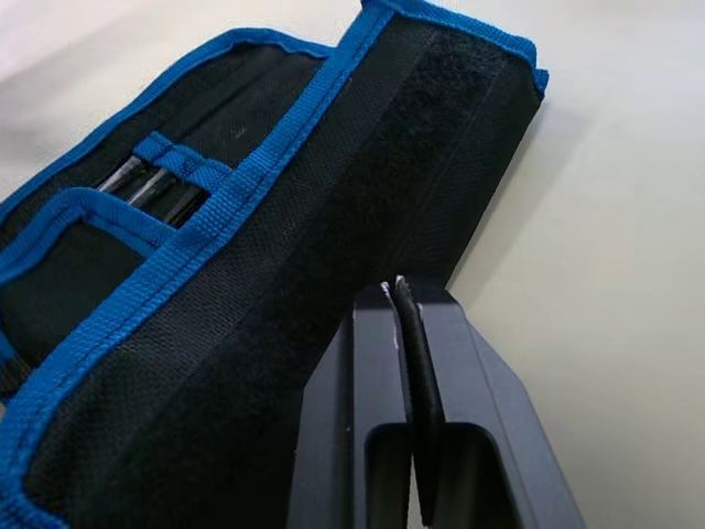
**What is the distance between the surface at column 1, row 235 and the surface at column 539, row 141, measured point to point? (in cm) Roughly is fine.**
18

**At what distance from the camera does the surface at column 539, row 141 appear? (in cm) Roughly is fine.**
14

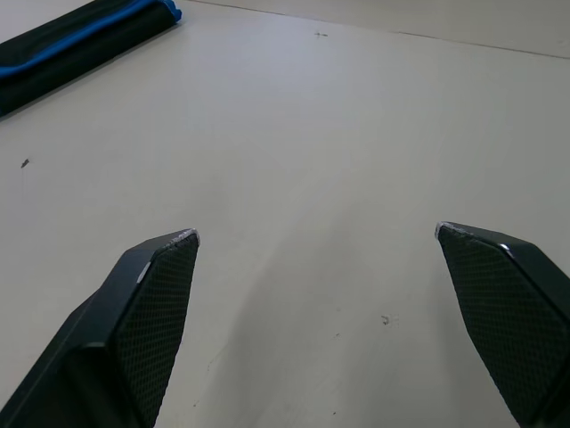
**What is the distance between the surface at column 60, row 62 and the surface at column 296, row 202, measured point to point? (in cm) Roughly is fine.**
20

**At what distance from the camera does the surface at column 545, row 289 appear? (in cm) Roughly is fine.**
6

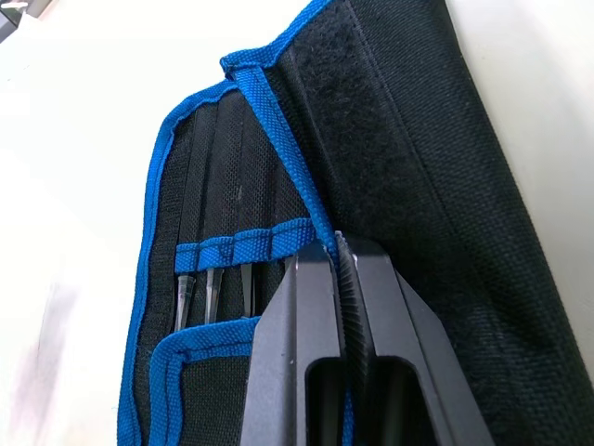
**What is the distance between the surface at column 303, row 184 and the surface at column 445, row 346, measured point to point? (in cm) Roughly is fine.**
6

**At what distance from the camera does the surface at column 476, row 100 appear? (in cm) Roughly is fine.**
9

